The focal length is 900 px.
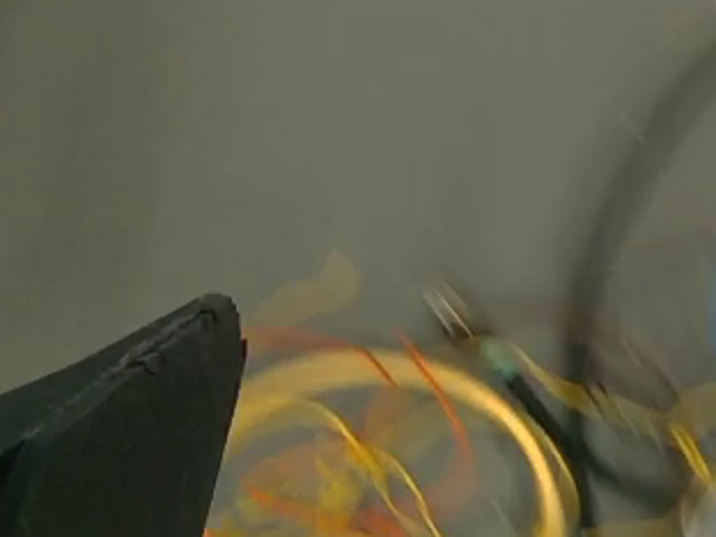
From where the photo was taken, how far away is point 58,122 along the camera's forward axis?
36.7cm

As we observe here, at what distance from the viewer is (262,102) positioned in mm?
384

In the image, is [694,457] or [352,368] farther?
[694,457]

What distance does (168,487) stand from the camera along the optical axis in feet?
0.412

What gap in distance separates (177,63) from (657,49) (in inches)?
9.00

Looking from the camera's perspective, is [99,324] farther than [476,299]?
No

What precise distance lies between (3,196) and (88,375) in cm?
26.9

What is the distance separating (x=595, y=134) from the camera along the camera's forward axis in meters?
0.413

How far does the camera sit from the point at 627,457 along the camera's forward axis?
0.393m

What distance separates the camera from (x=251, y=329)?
0.371m

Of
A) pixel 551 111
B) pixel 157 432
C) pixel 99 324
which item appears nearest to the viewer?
pixel 157 432

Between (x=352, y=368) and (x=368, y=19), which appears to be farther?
(x=368, y=19)

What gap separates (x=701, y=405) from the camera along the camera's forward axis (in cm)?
40.3

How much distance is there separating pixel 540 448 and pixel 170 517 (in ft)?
0.885

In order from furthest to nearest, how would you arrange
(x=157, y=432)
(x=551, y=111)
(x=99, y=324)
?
(x=551, y=111) > (x=99, y=324) > (x=157, y=432)

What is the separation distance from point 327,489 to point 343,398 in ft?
0.118

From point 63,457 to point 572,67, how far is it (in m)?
0.363

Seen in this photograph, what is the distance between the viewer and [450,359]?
1.251 feet

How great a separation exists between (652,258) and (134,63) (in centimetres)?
24.5

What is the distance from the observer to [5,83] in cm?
36.5

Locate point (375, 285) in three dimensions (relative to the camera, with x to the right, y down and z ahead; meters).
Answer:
(0.008, 0.007, 0.383)

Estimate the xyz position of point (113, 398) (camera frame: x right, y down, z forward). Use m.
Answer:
(-0.027, 0.014, 0.108)

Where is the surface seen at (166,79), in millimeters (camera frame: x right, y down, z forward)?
(-77, -78, 377)
